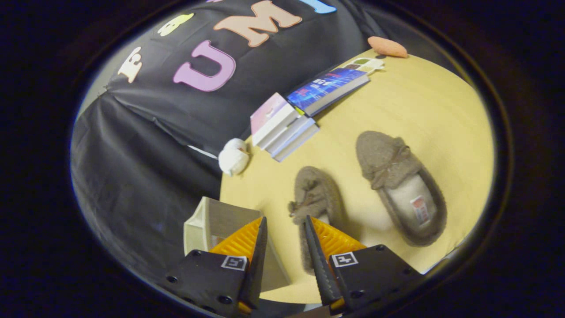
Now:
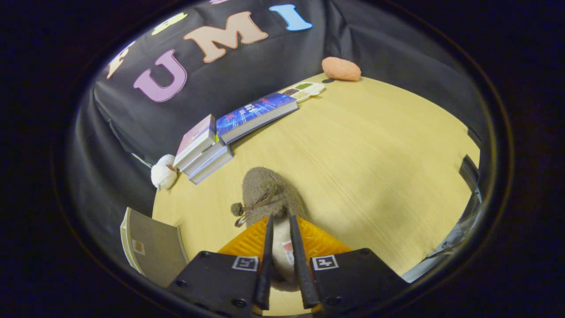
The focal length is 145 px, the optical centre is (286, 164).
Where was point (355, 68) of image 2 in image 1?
[401, 46]
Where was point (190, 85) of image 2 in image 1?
[241, 70]
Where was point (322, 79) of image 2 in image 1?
[374, 55]
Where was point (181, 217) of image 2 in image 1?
[263, 199]
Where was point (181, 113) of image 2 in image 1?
[237, 98]
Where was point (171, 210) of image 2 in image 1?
[246, 194]
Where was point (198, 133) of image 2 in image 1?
[273, 109]
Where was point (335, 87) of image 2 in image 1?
[391, 62]
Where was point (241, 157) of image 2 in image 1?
[330, 127]
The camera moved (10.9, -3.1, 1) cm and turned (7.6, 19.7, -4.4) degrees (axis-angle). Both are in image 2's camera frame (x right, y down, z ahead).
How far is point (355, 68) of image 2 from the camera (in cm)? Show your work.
Same point in image 1: (401, 46)
Lens distortion: too large to triangulate
Estimated depth ≈ 36.0 cm
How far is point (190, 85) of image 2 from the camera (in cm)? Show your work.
Same point in image 1: (241, 70)
Lens distortion: too large to triangulate
Estimated depth ≈ 48.5 cm
